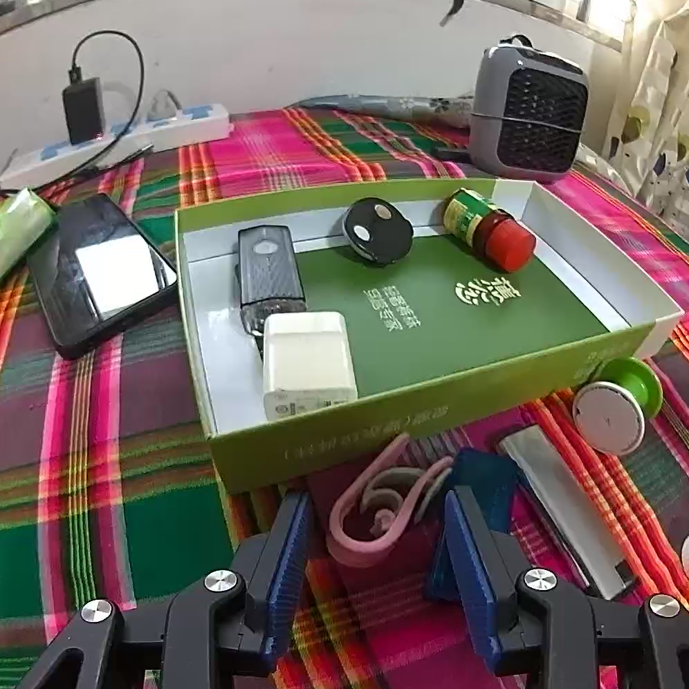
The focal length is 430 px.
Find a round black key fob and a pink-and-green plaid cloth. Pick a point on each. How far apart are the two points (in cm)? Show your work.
Round black key fob: at (378, 232), depth: about 21.8 cm
Pink-and-green plaid cloth: at (16, 485), depth: about 12.0 cm
Difference across the image: about 18.7 cm
Depth difference = 21.8 - 12.0 = 9.8 cm
Straight-line distance = sqrt(difference across the image^2 + depth difference^2) = sqrt(18.7^2 + 9.8^2) = 21.1 cm
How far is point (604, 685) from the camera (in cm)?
10.2
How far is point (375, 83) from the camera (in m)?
0.467
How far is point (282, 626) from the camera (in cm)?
7.5
